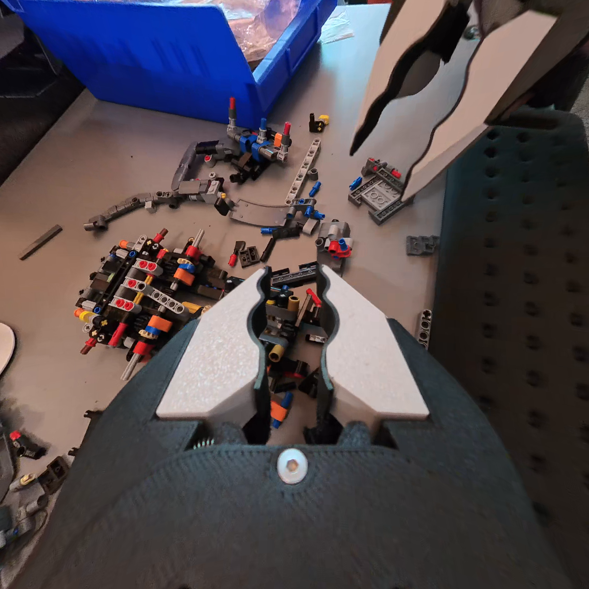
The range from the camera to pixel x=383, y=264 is 199mm.
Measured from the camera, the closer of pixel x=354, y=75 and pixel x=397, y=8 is pixel x=397, y=8.
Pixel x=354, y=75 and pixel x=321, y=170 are 152mm apart.
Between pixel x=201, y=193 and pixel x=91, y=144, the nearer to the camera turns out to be pixel x=201, y=193.
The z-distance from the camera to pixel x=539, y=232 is 171mm.
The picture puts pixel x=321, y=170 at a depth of 246mm.
